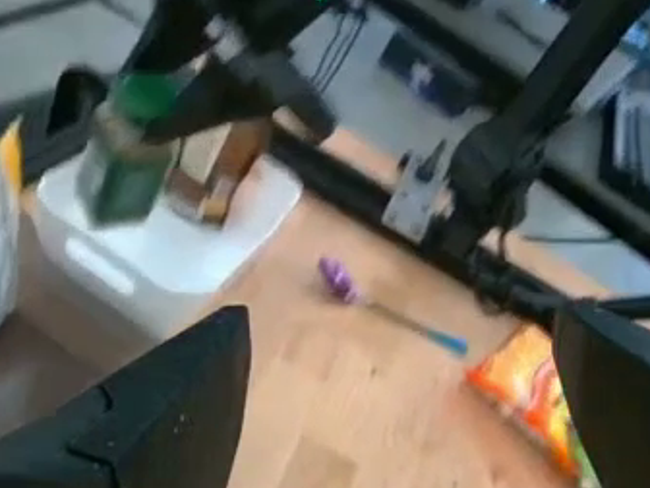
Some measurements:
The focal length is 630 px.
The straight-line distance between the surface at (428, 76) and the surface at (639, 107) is 81 inches.
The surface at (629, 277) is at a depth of 35 inches.
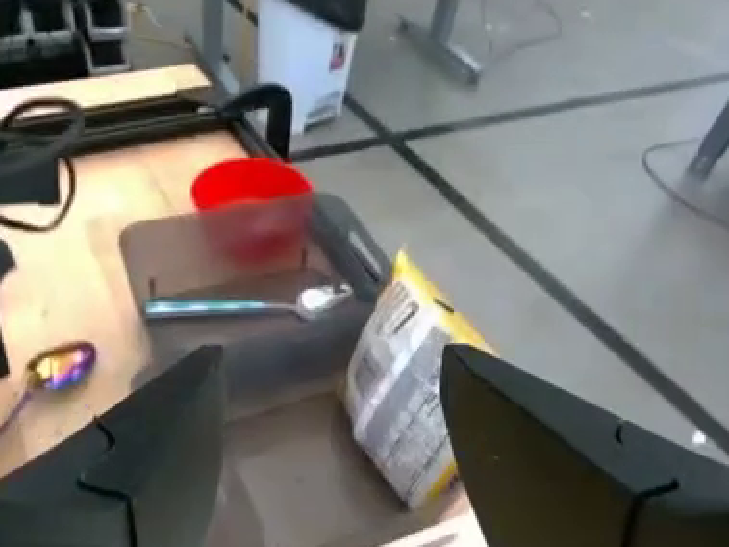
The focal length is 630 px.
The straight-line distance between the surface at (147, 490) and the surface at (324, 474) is 15 inches.
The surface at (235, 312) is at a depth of 21 inches.
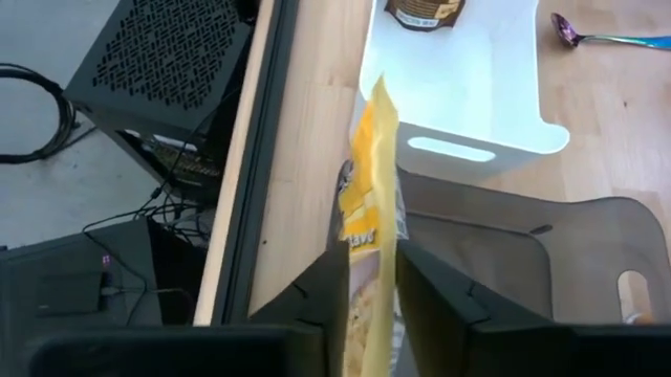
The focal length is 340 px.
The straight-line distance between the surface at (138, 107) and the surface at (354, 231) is 22 inches.
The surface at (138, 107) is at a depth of 22 inches.
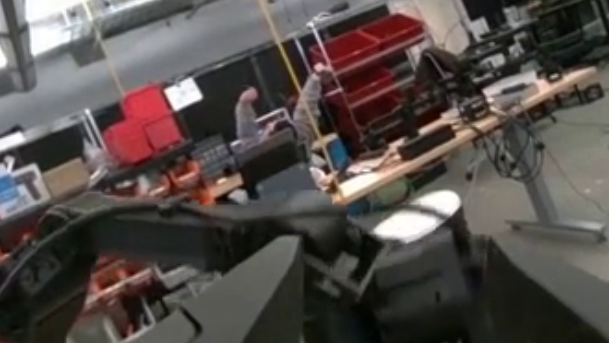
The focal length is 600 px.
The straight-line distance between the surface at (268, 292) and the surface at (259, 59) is 200 inches.
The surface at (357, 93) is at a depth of 202 inches.
